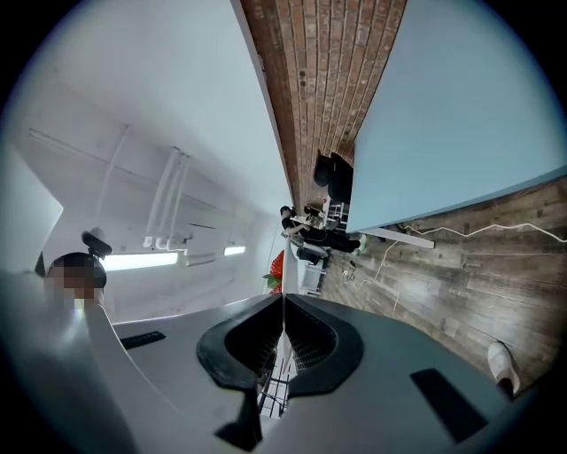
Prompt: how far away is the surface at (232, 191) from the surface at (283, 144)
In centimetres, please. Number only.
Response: 204.1

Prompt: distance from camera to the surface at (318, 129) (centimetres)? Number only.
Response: 95.0

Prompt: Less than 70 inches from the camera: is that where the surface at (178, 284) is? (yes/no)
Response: no

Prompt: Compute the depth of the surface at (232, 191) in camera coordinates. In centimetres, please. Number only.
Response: 292.7

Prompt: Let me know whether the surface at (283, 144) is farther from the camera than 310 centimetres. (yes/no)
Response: no

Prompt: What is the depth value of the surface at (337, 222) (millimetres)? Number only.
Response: 1326

